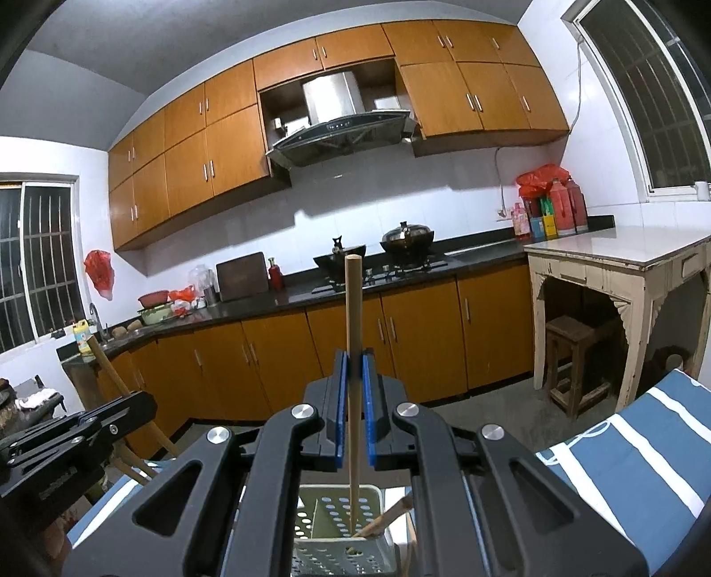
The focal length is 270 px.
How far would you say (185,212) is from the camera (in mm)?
1560

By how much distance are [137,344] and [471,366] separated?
2000 millimetres

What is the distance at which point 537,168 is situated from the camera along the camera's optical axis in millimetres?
1586

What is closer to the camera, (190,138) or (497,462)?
(497,462)

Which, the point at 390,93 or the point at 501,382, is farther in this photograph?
the point at 390,93

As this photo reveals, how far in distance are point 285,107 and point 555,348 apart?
2.225 meters

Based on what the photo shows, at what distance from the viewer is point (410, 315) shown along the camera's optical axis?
51.04 inches

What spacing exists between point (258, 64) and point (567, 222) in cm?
224.8

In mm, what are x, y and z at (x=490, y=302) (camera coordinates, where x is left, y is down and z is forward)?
(-673, 71, 1245)

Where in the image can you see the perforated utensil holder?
(342, 528)

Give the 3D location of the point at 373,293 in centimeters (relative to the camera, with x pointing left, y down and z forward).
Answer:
(-8.4, 2.6, 129.5)

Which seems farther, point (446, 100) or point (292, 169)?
point (292, 169)

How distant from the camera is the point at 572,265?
0.771 meters

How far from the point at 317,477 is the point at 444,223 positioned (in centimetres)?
166.8

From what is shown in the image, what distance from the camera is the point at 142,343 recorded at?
4.449ft

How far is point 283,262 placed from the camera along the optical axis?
1.883m

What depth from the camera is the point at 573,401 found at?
0.842 metres

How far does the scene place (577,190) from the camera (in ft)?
4.161
